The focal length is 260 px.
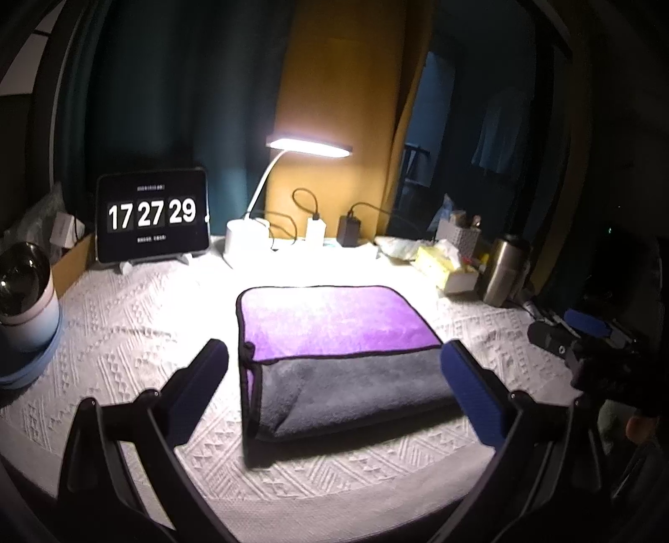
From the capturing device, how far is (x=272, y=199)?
0.56 metres

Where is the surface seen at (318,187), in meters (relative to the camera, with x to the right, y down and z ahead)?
(-0.031, -0.185, 0.557)

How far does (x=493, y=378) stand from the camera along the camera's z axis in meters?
0.08

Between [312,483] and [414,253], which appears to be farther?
[414,253]

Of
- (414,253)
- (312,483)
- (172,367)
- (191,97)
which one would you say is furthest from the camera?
(414,253)

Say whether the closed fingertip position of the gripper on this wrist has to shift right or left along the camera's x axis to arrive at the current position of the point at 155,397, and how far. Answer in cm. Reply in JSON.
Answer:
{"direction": "left", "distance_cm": 5.9}

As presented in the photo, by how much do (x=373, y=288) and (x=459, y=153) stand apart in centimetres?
204.8

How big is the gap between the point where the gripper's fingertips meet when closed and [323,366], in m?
0.18

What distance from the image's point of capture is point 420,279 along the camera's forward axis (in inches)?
22.37

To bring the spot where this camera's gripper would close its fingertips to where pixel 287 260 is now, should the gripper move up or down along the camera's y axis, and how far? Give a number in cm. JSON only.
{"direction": "up", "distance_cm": 5.6}

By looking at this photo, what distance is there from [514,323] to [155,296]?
690 millimetres

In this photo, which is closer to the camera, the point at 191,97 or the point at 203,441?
the point at 203,441

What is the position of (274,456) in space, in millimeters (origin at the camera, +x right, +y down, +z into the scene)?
(-54, 174, 188)

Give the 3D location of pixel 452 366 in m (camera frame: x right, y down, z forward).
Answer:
(0.053, 0.043, 0.099)

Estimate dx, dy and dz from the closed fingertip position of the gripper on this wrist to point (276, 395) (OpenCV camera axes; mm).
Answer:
(-55, 89, 97)

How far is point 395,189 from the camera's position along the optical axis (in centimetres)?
61.3

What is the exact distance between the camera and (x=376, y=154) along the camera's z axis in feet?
1.72

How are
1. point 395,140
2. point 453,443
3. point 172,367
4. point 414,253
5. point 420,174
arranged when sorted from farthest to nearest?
point 420,174
point 414,253
point 395,140
point 172,367
point 453,443

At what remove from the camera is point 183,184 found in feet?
1.45

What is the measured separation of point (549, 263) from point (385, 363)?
3.632 feet

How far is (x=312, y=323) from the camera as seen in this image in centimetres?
37.1

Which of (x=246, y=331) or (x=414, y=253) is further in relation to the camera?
(x=414, y=253)

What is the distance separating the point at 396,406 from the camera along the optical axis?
23.9cm

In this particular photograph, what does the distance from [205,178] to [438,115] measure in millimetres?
2375

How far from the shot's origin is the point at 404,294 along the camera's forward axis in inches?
19.76

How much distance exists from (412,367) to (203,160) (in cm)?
54.8

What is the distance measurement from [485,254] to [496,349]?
0.43 meters
